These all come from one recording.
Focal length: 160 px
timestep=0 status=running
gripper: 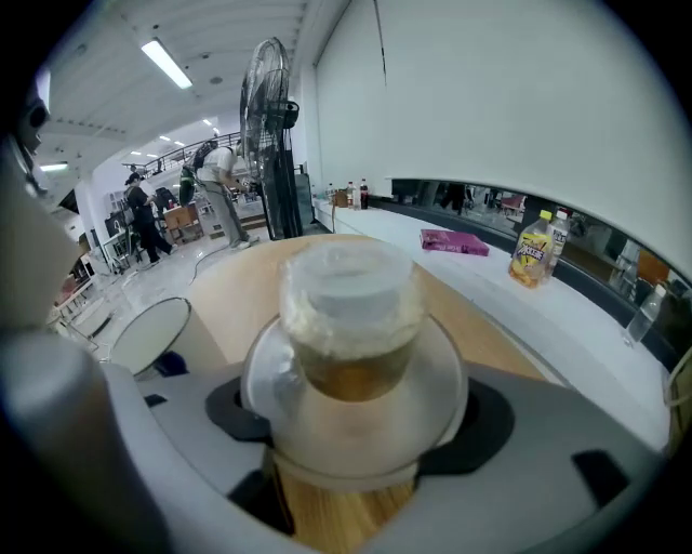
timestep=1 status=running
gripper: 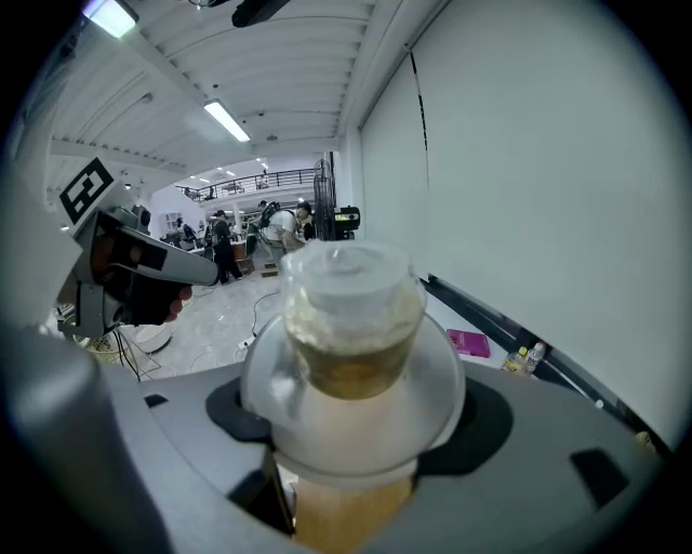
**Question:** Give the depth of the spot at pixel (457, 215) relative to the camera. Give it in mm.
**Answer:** 842

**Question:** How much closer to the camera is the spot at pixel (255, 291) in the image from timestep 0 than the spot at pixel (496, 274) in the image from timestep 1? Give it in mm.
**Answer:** 374

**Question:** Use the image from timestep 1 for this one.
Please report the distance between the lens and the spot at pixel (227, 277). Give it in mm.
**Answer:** 3252

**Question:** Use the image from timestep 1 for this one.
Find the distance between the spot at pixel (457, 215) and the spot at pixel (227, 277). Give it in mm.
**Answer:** 4197

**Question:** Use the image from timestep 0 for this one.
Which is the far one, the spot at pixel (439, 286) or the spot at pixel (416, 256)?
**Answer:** spot at pixel (416, 256)

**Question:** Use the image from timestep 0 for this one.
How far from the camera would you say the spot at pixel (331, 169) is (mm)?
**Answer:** 1884

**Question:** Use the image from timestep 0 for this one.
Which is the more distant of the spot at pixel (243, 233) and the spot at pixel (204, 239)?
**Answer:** spot at pixel (204, 239)

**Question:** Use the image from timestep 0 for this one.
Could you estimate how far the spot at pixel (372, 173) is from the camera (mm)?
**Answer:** 1107

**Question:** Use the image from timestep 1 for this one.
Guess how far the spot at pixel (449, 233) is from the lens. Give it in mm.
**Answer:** 938

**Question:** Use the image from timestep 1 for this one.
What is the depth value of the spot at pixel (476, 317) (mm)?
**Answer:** 921

